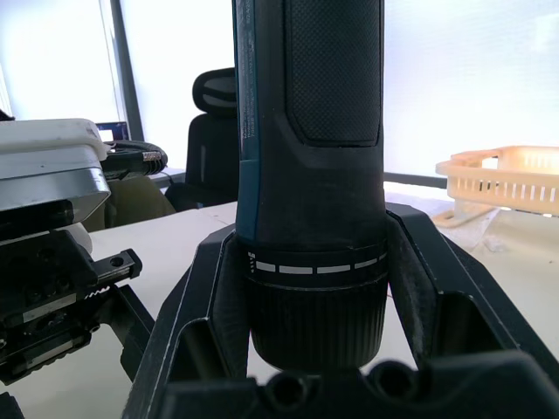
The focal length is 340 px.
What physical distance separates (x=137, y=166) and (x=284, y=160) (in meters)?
0.089

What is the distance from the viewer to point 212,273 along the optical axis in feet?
0.235

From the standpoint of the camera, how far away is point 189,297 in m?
0.066

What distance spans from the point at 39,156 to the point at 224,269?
0.065 metres

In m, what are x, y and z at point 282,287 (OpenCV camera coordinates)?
(0.000, 0.018, 0.079)

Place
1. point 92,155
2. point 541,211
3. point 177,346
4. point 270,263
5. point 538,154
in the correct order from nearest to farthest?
1. point 177,346
2. point 270,263
3. point 92,155
4. point 541,211
5. point 538,154

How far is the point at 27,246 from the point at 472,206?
49.6cm

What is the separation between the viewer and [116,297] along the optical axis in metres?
0.148

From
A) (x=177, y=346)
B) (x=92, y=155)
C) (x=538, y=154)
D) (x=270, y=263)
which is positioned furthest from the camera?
(x=538, y=154)

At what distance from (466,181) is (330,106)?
18.26 inches

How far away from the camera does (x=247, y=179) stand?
0.261 feet

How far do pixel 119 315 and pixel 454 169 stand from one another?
1.534ft

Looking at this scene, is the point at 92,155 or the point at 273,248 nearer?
the point at 273,248

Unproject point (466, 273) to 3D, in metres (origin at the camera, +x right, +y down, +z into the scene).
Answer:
(0.035, 0.012, 0.064)

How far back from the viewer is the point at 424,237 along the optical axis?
7.4cm

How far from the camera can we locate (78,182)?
10.1 centimetres

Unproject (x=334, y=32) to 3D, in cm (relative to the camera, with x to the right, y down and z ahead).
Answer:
(1.1, -3.6, 6.9)

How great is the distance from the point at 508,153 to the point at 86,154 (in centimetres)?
71.1

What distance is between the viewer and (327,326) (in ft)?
0.265

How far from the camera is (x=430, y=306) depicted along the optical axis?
6.2cm

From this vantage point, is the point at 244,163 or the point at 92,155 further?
the point at 92,155

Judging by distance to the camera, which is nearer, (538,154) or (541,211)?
(541,211)

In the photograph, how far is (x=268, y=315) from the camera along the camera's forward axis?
0.273ft
